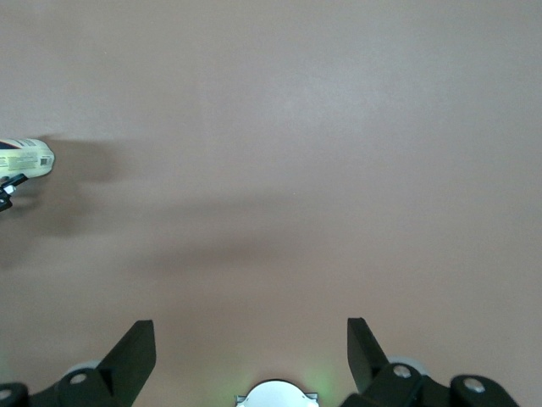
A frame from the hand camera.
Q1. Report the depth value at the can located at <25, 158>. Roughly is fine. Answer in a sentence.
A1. In camera coordinates, the can located at <25, 158> has a depth of 0.58 metres.

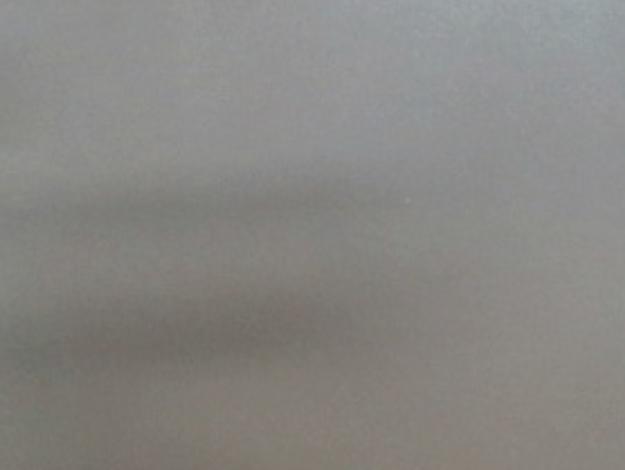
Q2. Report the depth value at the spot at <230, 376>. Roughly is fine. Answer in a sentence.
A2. In camera coordinates, the spot at <230, 376> has a depth of 0.69 metres.

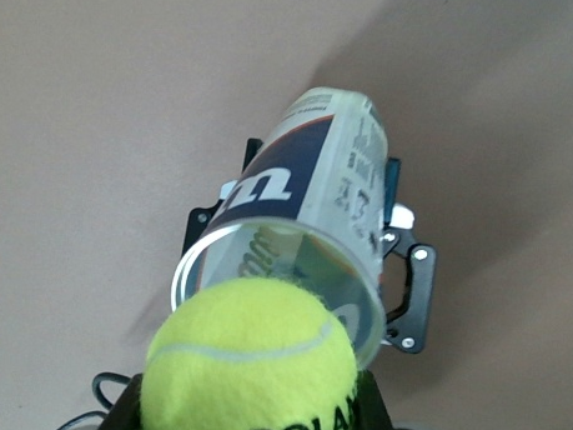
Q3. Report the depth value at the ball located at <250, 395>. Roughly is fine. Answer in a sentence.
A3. In camera coordinates, the ball located at <250, 395> has a depth of 0.12 metres.

